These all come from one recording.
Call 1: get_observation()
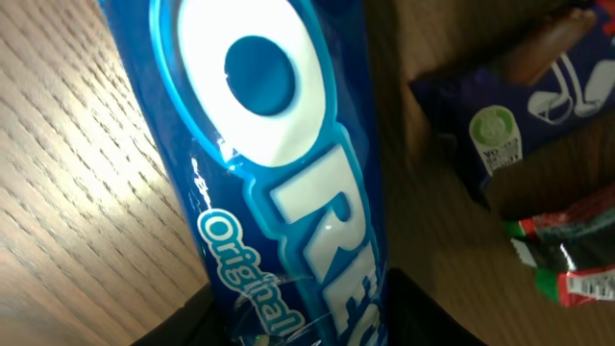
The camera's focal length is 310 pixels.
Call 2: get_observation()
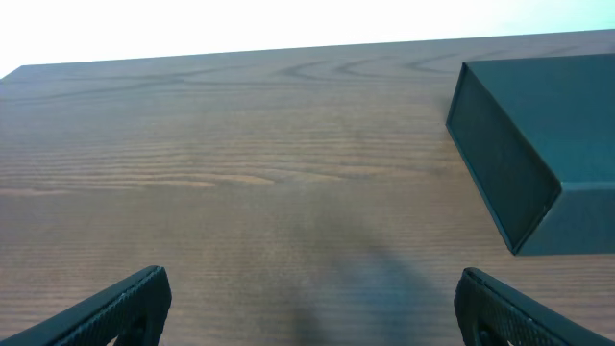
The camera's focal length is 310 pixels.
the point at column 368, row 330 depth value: 21.7 cm.
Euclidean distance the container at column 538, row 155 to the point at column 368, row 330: 16.9 cm.
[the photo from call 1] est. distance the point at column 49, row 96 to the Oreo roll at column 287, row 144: 7.5 cm.
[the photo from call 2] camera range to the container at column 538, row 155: 21.4 cm.
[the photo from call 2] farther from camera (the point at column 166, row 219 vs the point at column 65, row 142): The point at column 65, row 142.
